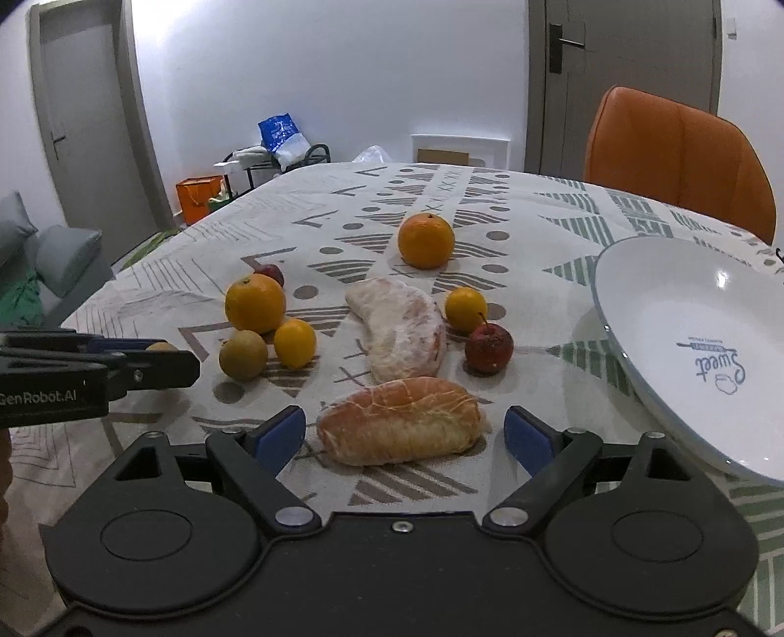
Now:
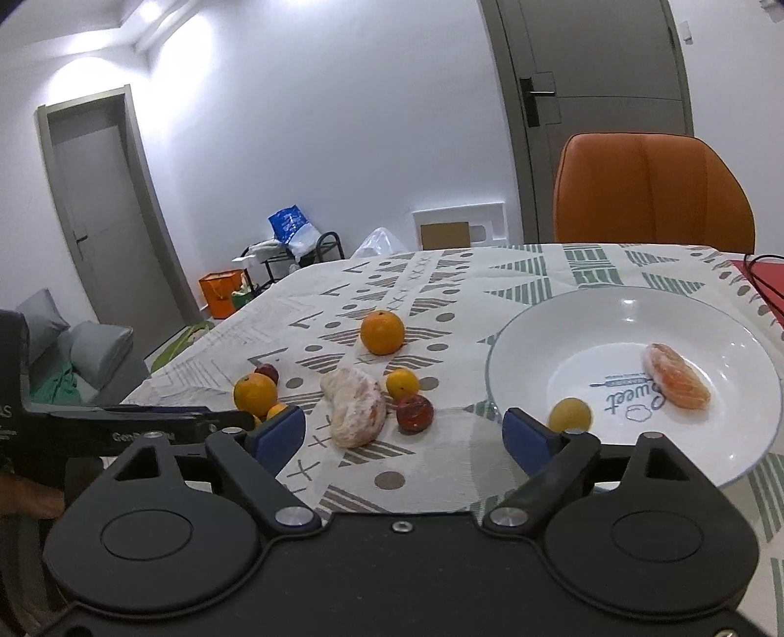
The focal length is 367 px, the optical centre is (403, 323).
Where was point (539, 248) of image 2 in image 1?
[582, 185]
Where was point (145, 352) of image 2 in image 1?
[112, 258]
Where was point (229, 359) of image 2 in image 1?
[215, 258]
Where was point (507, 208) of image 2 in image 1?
[512, 147]
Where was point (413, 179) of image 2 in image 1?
[419, 102]
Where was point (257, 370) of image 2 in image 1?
[258, 271]
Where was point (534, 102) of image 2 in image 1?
[561, 49]
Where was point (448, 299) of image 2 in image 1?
[498, 216]
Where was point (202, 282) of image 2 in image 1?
[179, 187]
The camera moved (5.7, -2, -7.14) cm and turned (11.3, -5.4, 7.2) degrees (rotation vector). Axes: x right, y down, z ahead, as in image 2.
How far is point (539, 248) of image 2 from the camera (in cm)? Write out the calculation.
In image 1: (582, 185)
Lens distortion: too large to triangulate
Depth ≈ 48.7 cm
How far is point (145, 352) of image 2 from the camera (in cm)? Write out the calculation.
In image 1: (112, 258)
Lens distortion: too large to triangulate
Depth ≈ 219.2 cm
